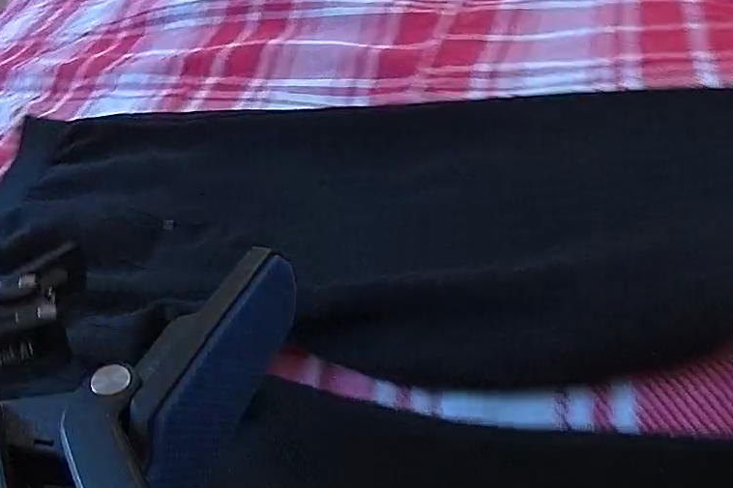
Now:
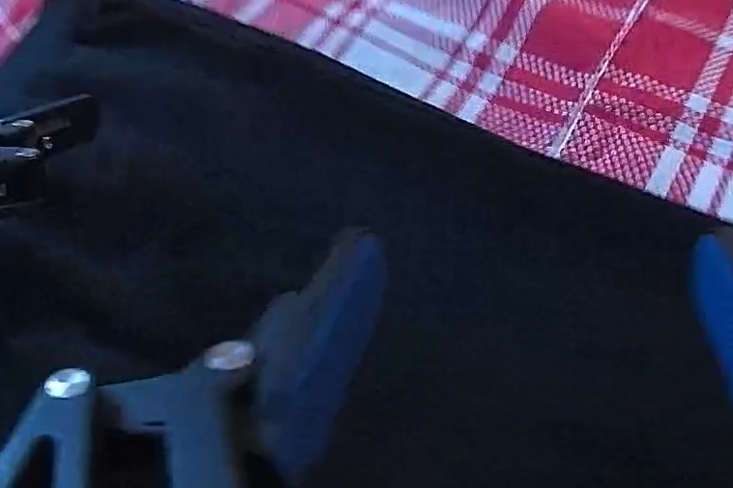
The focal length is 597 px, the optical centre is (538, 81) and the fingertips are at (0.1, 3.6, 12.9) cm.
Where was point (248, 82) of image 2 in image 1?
[199, 144]
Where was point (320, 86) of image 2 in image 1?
[255, 125]
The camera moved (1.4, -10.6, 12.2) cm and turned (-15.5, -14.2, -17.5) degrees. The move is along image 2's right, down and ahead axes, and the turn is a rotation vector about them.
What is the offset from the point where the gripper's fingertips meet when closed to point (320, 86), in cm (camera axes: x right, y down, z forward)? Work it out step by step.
Same point in image 1: (255, 125)
Lens distortion: significant, but it mostly cancels in the depth
Corrected for the turn = (255, 125) rotated by (15.5, 14.2, 17.5) degrees = (437, -96)
Disparity in y = -96 − 86 = -182 px
Pixels from centre = -96 − 81 = -177 px
Depth = (focal length × move down − pixels from centre × move ahead) / disparity = (597 × (-10.6) − (-177) × 12.2) / (-182) = (-6328.2 − (-2159.4)) / (-182) = -4168.8 / (-182) = 22.9 cm
Right of the camera ≈ -8.8 cm
Down from the camera ≈ 0.2 cm
From the fingertips = (right, down, depth) − fingertips = (-8.8, 0.2, 22.9) − (0.1, 3.6, 12.9) = (-8.9, -3.4, 10.0) cm
Between the fingers? no
